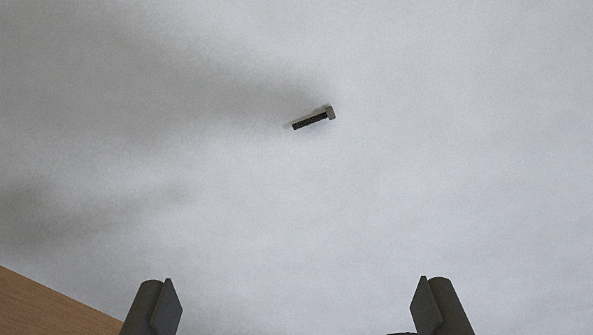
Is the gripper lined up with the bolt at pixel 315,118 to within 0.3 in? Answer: no
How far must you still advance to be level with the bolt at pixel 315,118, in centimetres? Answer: 9.8 cm
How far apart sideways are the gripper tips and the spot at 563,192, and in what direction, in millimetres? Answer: right: 189 mm
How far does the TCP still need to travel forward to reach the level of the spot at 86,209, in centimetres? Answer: 10.7 cm
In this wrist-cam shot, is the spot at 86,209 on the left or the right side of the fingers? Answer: left
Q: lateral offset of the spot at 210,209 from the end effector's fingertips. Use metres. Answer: left: 0.061 m
